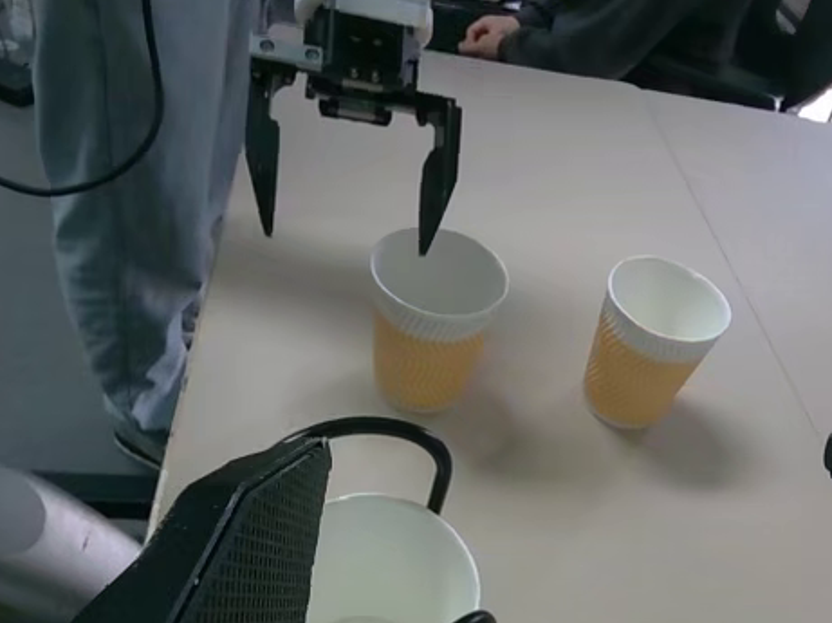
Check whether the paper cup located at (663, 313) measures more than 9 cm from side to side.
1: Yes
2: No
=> 2
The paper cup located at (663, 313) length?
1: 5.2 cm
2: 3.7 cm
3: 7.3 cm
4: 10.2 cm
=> 4
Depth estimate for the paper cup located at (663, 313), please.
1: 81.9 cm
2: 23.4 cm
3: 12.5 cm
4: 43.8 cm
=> 4
